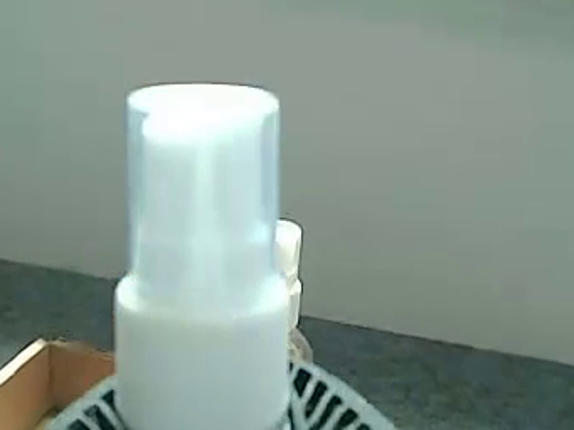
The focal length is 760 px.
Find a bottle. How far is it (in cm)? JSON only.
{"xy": [201, 302], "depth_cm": 8.3}
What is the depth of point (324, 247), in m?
0.495
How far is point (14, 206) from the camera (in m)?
0.516
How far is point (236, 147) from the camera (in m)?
0.079
